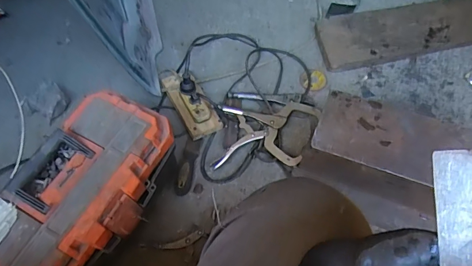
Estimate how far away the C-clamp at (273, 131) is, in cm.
87.7
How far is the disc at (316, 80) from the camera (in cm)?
97.6
